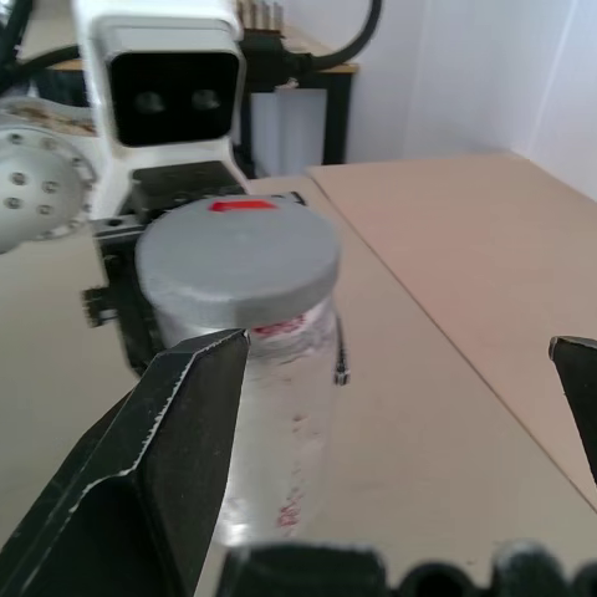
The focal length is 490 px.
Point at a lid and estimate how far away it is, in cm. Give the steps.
Pixel: (225, 261)
Edge pixels: (137, 261), (337, 261)
Apparent size = 337 - 137 = 200 px
Actual size ≈ 5.0 cm
Depth = focal length · actual size / apparent size = 490 · 5.0 / 200 = 12.2 cm
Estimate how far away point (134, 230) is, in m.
0.167
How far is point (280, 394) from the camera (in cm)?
13.9
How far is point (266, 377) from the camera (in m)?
0.132
